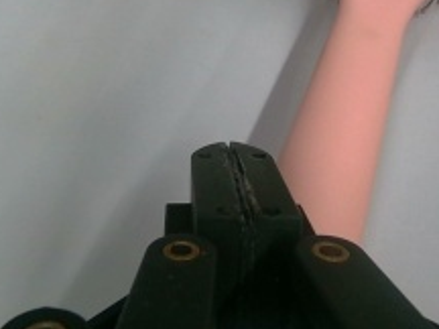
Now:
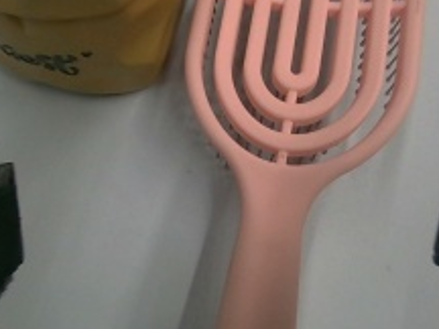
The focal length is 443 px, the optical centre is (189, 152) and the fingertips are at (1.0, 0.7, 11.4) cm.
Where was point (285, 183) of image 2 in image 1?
out of view
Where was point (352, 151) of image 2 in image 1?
out of view
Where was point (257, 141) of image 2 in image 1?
out of view
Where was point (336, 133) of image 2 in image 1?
out of view
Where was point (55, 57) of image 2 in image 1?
out of view
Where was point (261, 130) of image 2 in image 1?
out of view
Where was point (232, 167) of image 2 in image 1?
out of view
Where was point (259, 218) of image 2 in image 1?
[361, 7]
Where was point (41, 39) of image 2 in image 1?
out of view
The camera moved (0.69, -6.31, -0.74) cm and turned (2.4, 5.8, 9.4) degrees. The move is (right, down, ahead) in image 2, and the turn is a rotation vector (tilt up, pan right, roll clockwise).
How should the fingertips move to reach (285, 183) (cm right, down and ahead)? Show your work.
Same point in image 1: out of view, so can't triangulate
Depth by eye ≈ 14.2 cm
Right of the camera = (x − centre x) × depth / focal length = (285 − 189) × 14.2 / 443 = 3.1 cm
Down from the camera = (y − centre y) × depth / focal length = (183 − 152) × 14.2 / 443 = 1.0 cm
Offset = (right, down, depth) − fingertips = (3.1, 1.0, 14.2) − (1.0, 0.7, 11.4) = (2.1, 0.3, 2.8) cm
Is that point where the fingertips would close? no
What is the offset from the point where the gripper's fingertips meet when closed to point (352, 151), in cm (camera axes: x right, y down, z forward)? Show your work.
Same point in image 1: out of view, so can't triangulate
Depth by eye ≈ 13.7 cm
Right of the camera = (x − centre x) × depth / focal length = (352 − 189) × 13.7 / 443 = 5.0 cm
Down from the camera = (y − centre y) × depth / focal length = (151 − 152) × 13.7 / 443 = 0.0 cm
Offset = (right, down, depth) − fingertips = (5.0, 0.0, 13.7) − (1.0, 0.7, 11.4) = (4.0, -0.7, 2.3) cm
Is that point where the fingertips would close? no
